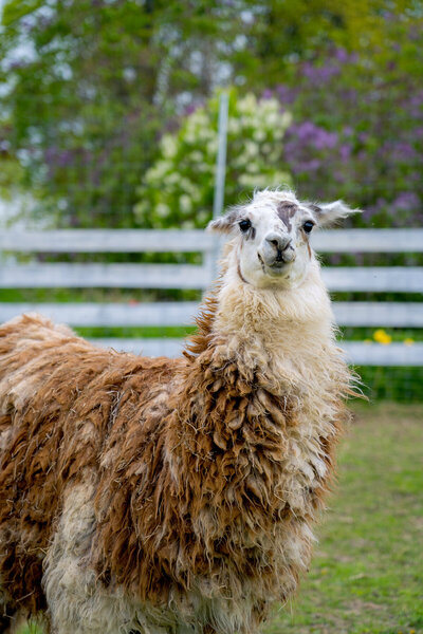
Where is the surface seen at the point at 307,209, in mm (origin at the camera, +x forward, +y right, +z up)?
(2584, 360, 404)

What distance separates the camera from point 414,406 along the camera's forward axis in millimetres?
7320

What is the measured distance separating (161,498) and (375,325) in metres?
5.29

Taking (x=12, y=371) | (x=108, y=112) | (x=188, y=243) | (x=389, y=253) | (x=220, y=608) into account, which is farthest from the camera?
(x=108, y=112)

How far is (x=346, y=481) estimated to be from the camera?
5.18 metres

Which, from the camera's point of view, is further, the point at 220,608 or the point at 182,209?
the point at 182,209

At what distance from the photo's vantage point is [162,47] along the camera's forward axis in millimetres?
12250

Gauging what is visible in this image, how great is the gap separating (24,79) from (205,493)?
1092cm

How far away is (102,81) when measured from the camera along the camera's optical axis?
484 inches

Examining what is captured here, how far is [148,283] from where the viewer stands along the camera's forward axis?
6.91 metres

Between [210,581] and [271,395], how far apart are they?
62 cm

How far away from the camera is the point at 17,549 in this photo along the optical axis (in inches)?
100

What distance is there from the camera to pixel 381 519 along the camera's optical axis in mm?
4422

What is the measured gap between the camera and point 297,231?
98.2 inches

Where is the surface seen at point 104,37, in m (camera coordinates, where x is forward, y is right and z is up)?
(11.72, -1.83, 4.77)

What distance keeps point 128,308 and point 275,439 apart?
4.82m

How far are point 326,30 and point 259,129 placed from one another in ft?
27.8

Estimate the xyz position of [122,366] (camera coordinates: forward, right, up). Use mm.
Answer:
(2725, -355, -195)

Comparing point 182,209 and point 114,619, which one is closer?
point 114,619

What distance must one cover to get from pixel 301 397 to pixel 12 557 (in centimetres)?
126

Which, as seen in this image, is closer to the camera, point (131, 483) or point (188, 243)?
point (131, 483)

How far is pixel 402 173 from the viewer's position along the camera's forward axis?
879 centimetres

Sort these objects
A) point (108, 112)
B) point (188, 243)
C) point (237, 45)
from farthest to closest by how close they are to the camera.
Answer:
point (237, 45) > point (108, 112) > point (188, 243)
